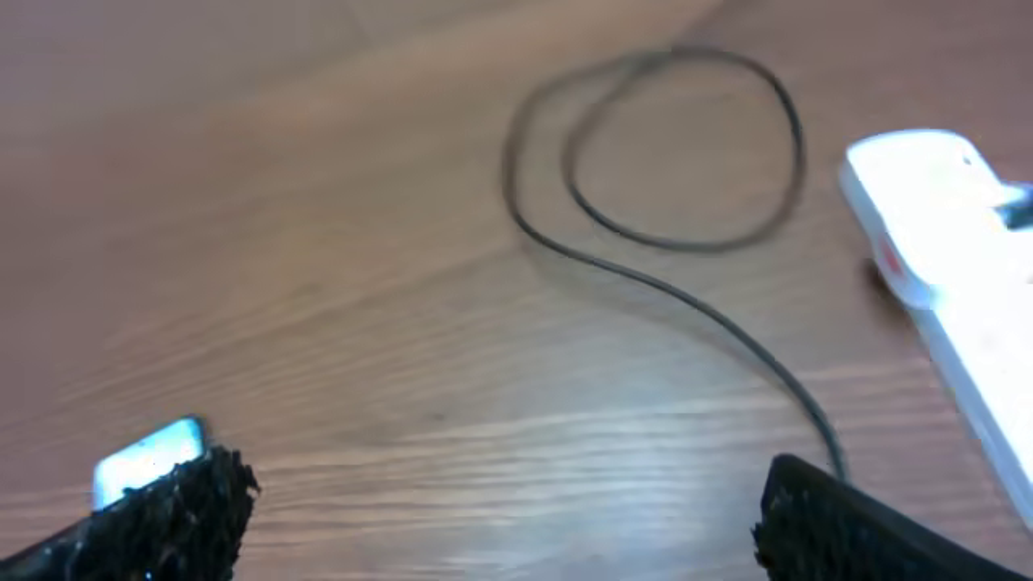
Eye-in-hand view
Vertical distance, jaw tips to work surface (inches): 7.9
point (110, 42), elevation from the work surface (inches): 3.1
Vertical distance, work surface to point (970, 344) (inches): 0.9
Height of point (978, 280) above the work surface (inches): 1.6
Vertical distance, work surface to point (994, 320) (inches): 1.0
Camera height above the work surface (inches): 11.7
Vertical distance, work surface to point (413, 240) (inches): 0.0
